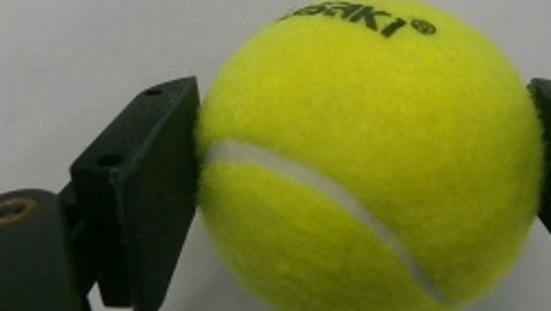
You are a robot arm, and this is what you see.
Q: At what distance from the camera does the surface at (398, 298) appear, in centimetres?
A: Around 8.0 centimetres
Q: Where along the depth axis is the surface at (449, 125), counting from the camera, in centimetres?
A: Around 7.4 centimetres
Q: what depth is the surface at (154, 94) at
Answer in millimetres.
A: Around 103 millimetres
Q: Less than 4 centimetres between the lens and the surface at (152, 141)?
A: No
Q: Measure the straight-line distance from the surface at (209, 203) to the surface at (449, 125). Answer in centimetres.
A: Around 4.6 centimetres
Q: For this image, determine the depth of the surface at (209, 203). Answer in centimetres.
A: Around 9.3 centimetres
